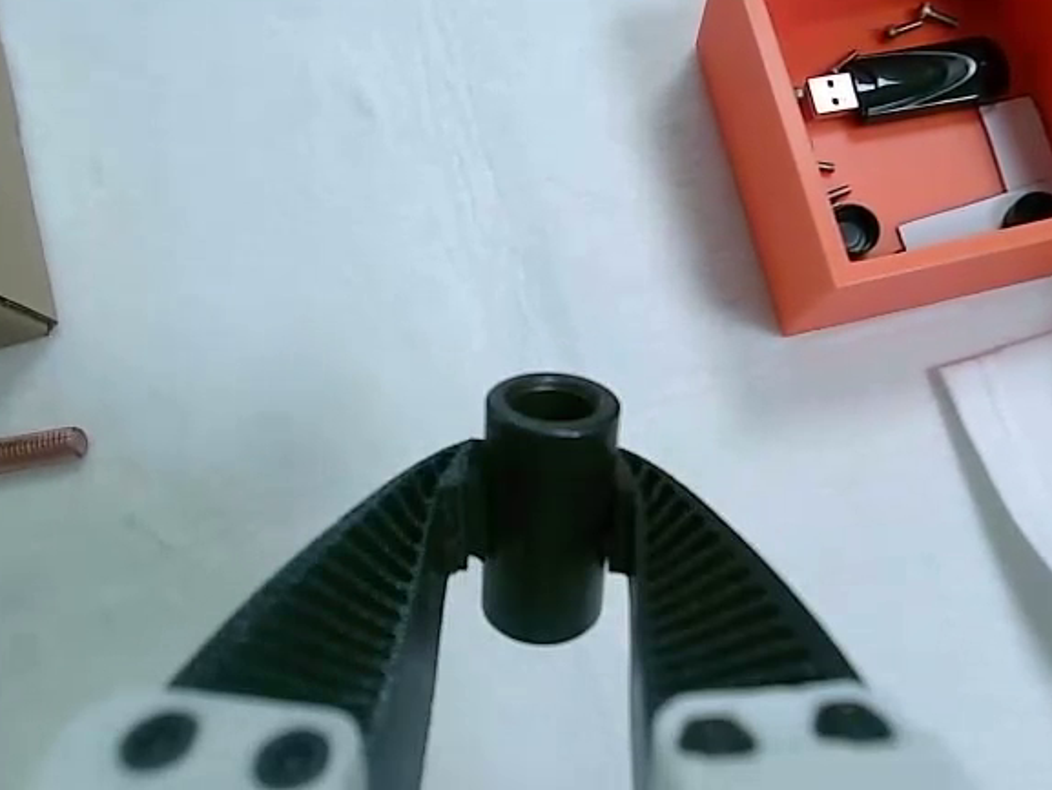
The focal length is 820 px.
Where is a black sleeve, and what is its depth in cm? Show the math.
Location: (549, 542)
Edge pixels: (551, 645), (564, 374)
Apparent span = sqrt((564 - 551)^2 + (645 - 374)^2) = 271 px
Real span ≈ 4.7 cm
Distance from the camera = focal length * real span / apparent span = 820 * 4.7 / 271 = 14.2 cm
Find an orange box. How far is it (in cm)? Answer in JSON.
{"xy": [958, 270], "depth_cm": 20.8}
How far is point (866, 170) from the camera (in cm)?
25.0
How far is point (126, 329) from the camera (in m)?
0.246
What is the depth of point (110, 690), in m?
0.223
